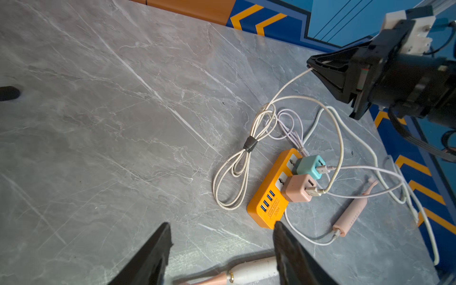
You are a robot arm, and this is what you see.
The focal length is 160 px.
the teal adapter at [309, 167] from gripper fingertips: 247 millimeters
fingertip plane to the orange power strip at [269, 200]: 144 millimeters
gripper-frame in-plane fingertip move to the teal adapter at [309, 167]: Right by 156 millimeters, down by 82 millimeters
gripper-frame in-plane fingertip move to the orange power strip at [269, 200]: Right by 81 millimeters, down by 128 millimeters
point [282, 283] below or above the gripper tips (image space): Below
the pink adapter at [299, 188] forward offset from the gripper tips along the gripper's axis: 137 millimeters
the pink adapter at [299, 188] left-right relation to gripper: Right
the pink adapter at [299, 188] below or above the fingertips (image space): Above
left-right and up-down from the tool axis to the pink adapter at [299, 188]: Right by 125 millimeters, down by 96 millimeters
